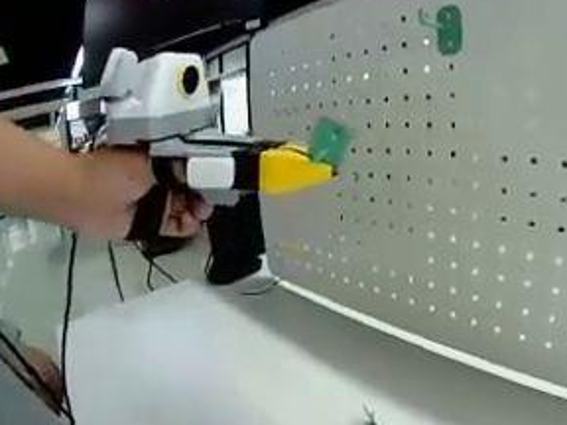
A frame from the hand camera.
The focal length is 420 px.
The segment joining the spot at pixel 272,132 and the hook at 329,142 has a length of 30.9 centimeters.
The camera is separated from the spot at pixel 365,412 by 32.4 centimeters.
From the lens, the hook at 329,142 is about 27.4 centimeters away.
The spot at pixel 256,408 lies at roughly 35.5 centimeters from the camera.
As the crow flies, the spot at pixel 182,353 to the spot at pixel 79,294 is 250.2 centimeters.
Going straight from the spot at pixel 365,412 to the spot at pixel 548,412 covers 15.9 centimeters.
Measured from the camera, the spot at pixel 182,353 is 47.5 centimeters away.
